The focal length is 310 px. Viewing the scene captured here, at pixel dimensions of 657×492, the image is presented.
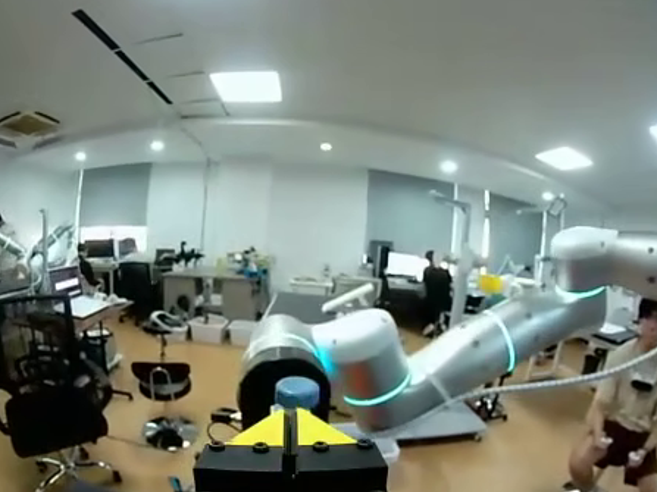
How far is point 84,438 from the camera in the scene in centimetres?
72.2

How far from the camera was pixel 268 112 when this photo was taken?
10.680 feet

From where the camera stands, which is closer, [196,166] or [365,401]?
[365,401]

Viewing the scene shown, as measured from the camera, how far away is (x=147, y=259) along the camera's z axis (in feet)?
12.212

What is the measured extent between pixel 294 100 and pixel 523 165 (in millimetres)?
3246

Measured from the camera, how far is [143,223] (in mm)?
4633

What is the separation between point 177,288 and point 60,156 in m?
3.058

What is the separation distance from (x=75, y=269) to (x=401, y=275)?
14.462 feet

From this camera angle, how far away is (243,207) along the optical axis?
4.700m

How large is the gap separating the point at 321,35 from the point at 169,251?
11.525 ft

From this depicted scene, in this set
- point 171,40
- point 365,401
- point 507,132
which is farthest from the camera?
point 507,132

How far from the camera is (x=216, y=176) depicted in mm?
4807

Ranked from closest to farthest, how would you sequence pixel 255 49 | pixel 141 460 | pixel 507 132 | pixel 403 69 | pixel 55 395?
pixel 55 395
pixel 141 460
pixel 255 49
pixel 403 69
pixel 507 132

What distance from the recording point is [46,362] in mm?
934

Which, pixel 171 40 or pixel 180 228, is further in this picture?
pixel 180 228

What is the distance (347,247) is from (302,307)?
309.8 centimetres

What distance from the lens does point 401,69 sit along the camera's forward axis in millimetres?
2222

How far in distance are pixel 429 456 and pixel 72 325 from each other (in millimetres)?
2113

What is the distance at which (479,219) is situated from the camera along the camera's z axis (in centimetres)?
547.2

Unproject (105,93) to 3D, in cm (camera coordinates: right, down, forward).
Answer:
(-202.8, -159.7, 217.0)

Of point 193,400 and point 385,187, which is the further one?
point 385,187

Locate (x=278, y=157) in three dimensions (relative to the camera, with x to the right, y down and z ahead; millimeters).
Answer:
(-755, -1417, 4790)

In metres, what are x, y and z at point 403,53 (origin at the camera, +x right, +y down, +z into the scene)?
(0.597, -1.458, 1.977)
